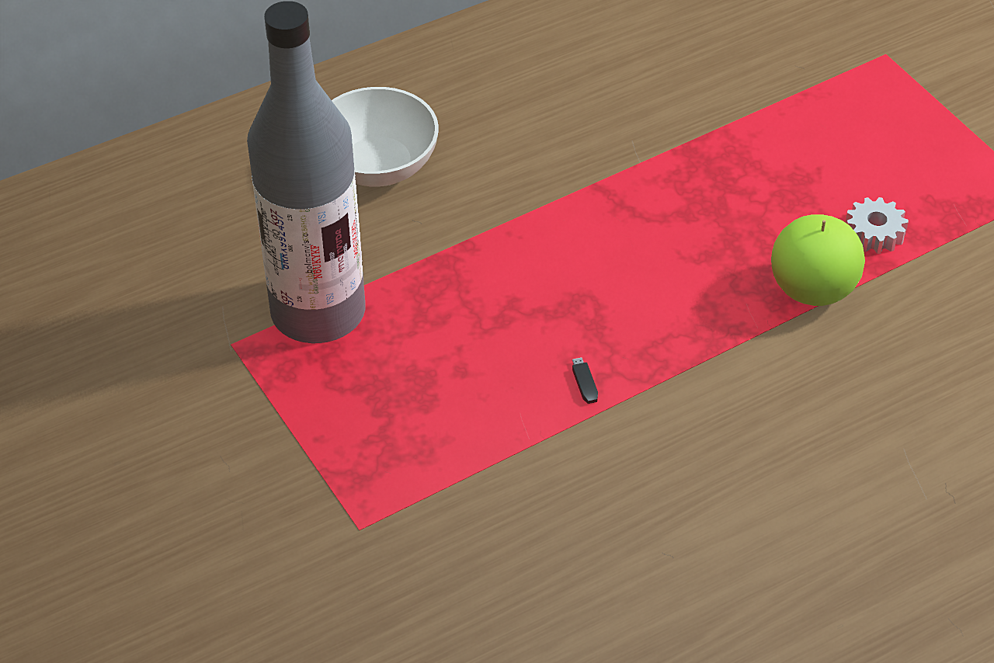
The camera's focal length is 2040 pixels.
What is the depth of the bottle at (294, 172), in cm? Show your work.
True size ≈ 7.5 cm
Endpoints: (251, 178), (353, 165)
Size in pixels = √((353 − 251)² + (178 − 165)²) = 103 px
Distance from the camera = focal length × true size / size in pixels = 2040 × 7.5 / 103 = 148.5 cm
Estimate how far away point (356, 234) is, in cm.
155.0
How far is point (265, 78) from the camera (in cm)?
202.8
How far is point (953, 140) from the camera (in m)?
1.750
